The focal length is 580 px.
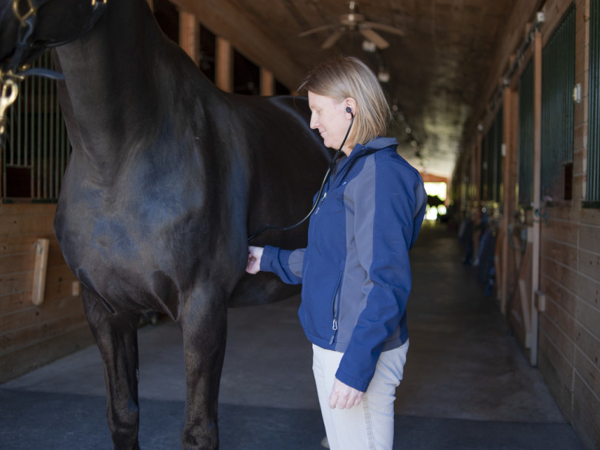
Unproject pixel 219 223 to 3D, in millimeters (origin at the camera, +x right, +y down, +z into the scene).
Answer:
(-240, -4, 1745)

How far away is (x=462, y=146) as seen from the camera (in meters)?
19.1

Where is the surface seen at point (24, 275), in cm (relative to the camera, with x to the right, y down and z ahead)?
(-162, 30, 345)

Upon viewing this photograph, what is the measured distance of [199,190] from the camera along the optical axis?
1.69 metres

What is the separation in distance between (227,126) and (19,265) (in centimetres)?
207

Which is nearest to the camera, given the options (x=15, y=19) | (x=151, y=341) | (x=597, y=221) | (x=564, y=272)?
(x=15, y=19)

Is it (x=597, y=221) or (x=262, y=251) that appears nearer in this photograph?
(x=262, y=251)

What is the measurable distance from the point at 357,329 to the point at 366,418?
274 mm

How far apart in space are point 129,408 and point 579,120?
2.22 meters

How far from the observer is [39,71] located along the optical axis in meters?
1.16

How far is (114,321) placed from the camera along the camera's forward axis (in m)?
1.85

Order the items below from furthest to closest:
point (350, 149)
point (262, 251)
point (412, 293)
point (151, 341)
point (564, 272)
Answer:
point (412, 293) > point (151, 341) > point (564, 272) > point (262, 251) > point (350, 149)

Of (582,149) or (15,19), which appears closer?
(15,19)

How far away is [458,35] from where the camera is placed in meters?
6.68

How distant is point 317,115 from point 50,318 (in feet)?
9.48

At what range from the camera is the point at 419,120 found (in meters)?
15.0

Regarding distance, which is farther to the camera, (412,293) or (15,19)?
(412,293)

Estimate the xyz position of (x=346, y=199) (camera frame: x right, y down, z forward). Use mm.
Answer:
(109, -59, 1358)

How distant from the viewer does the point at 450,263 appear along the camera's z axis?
9390 mm

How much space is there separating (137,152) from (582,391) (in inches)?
81.0

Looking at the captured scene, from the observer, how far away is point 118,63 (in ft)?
4.90

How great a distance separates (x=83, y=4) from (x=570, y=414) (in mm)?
2585

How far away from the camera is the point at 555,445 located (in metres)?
2.45
